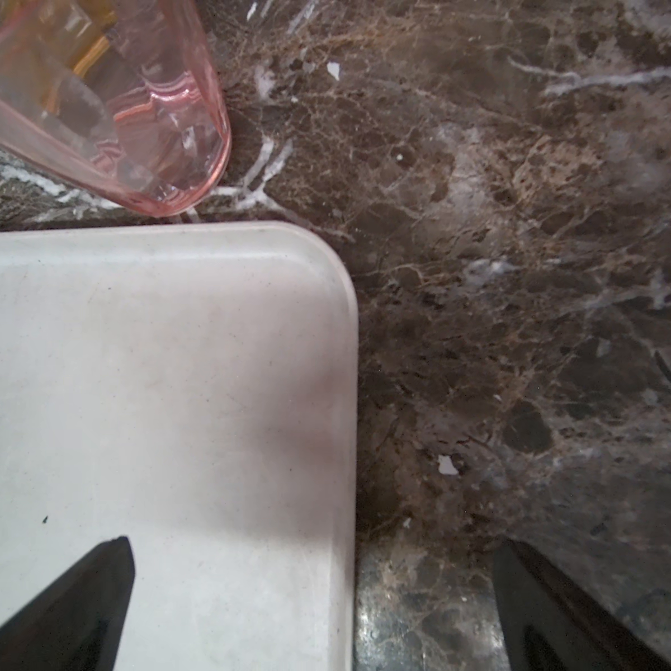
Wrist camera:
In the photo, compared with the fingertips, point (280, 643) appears lower.
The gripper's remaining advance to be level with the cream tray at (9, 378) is 8.1cm.
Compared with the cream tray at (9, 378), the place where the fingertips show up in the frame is lower.
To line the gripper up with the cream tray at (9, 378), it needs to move 13.6cm left.
